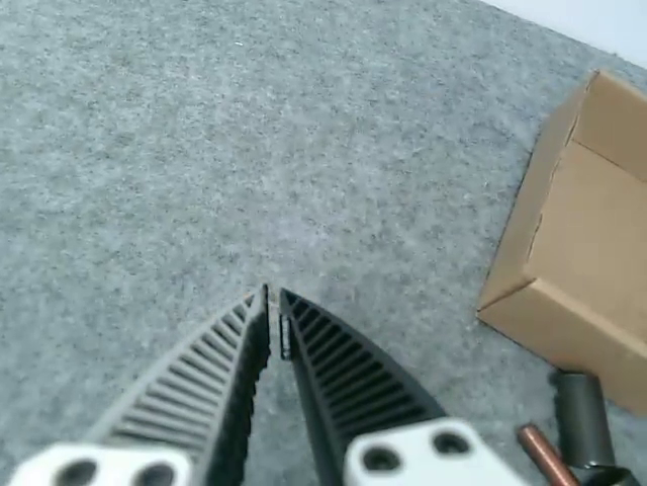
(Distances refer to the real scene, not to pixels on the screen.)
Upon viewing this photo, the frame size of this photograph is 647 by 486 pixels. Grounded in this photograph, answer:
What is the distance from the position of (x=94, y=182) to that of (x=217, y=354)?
0.452ft

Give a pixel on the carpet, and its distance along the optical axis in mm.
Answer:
(202, 122), 231 mm

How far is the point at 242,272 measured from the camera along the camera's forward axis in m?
0.201

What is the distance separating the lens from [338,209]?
0.750 ft

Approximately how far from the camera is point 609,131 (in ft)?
0.929

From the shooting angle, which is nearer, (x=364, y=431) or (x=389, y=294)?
(x=364, y=431)

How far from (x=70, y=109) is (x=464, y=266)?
20.5 cm

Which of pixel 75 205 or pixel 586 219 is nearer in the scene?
pixel 75 205

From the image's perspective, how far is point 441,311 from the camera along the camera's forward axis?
0.219 meters

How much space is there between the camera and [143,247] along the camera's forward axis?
196mm

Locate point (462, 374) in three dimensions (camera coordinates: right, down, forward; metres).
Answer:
(0.066, 0.060, 0.208)

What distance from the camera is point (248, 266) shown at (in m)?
0.203

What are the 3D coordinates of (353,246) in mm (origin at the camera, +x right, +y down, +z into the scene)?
(18, 3, 222)

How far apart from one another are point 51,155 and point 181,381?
158 mm

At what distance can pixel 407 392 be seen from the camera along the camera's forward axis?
0.088m

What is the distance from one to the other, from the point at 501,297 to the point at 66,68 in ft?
0.754

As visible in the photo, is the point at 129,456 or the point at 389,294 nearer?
the point at 129,456

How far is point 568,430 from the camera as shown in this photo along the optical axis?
0.629 ft
